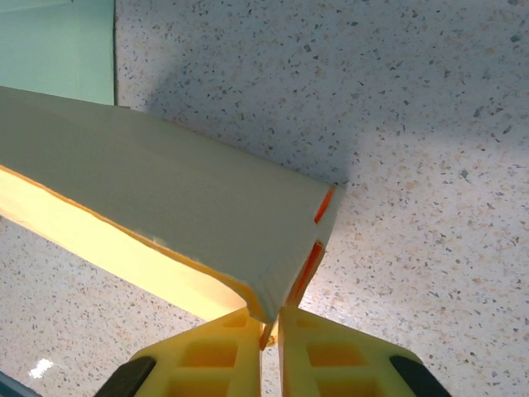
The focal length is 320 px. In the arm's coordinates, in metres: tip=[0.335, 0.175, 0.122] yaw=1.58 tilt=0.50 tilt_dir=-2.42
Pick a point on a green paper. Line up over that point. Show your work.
Green paper: pixel (55, 41)
Where the gripper would land: (330, 242)
Offset right in the image ~ -0.217 m
Offset up in the image ~ 0.150 m
Image right, in the arm's axes = (cos(yaw), sin(yaw)) = (cos(1.58), sin(1.58)) = (-0.009, 1.000)
Image up, in the arm's axes = (-sin(yaw), cos(yaw)) = (-1.000, -0.009)
Move = offset right * image right + offset up * image up = -0.217 * (-0.009, 1.000) + 0.150 * (-1.000, -0.009) = (-0.148, -0.218) m
New position = tip + move = (0.335, 0.175) + (-0.148, -0.218) = (0.187, -0.043) m
Distance to move = sqrt((-0.148)**2 + (-0.218)**2) = 0.263 m
Lined up before the move (within 0.02 m)? 0.263 >= 0.02, so no
